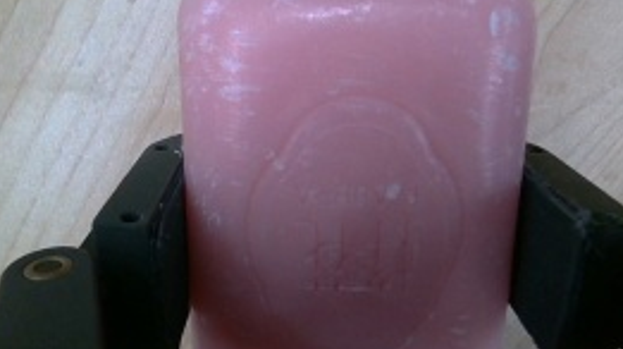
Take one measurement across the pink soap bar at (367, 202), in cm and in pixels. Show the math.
Physical size ≈ 4.5 cm
Endpoints: (187, 200), (516, 205)
Size in the image = √((516 − 187)² + (205 − 200)²) = 329 px
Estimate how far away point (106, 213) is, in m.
0.067
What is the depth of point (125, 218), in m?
0.067
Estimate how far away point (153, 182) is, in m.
0.073
